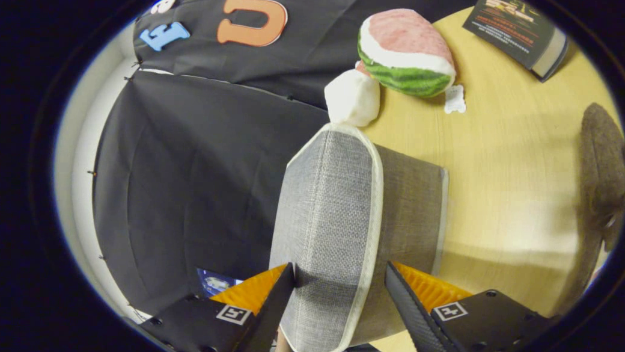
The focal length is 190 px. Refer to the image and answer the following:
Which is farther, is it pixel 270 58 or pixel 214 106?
pixel 214 106

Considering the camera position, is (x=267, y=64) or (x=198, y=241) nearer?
(x=267, y=64)

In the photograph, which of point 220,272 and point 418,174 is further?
point 220,272

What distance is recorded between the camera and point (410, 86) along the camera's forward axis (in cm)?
23.3

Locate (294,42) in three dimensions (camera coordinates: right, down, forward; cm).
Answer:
(-9.8, -57.9, 56.2)

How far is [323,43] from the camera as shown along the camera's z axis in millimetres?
544

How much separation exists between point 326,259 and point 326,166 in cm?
7.9

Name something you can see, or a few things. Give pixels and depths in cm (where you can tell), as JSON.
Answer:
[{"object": "grey fabric storage box", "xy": [410, 213], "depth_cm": 17.1}, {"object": "dark book", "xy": [518, 26]}, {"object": "small white tag", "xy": [454, 98], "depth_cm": 21.8}, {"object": "pale wooden table", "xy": [512, 159]}, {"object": "watermelon-slice plush", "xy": [406, 53], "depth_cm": 19.4}]

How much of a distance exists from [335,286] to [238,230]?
36.65 inches

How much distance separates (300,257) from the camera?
133mm

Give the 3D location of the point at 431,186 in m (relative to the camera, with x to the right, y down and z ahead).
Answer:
(0.135, 0.013, 0.193)

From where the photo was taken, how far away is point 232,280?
0.794m

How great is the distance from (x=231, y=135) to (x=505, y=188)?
3.314ft

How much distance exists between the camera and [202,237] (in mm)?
873

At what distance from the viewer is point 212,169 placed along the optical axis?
88.0 centimetres

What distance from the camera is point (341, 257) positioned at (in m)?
0.128

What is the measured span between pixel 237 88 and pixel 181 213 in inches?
31.38

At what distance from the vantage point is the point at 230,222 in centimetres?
91.5
